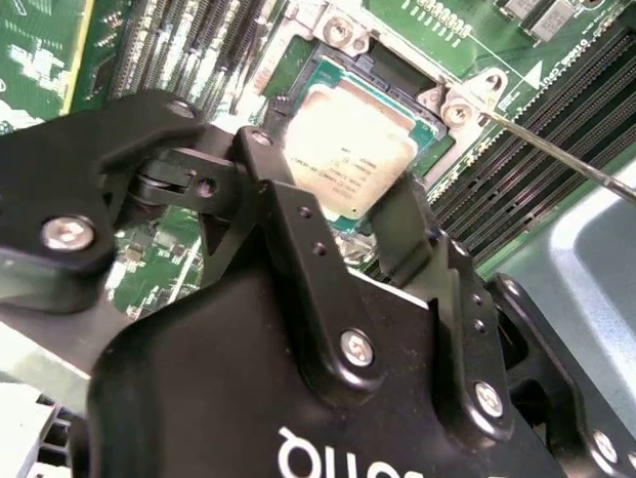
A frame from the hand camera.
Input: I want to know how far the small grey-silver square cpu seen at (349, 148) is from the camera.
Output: 5.4 inches
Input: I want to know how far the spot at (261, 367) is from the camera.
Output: 2.6 inches
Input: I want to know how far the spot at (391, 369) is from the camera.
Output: 3.1 inches
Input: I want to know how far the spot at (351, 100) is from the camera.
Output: 5.0 inches
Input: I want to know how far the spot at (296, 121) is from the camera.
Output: 5.2 inches
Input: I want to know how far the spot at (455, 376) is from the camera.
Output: 3.1 inches
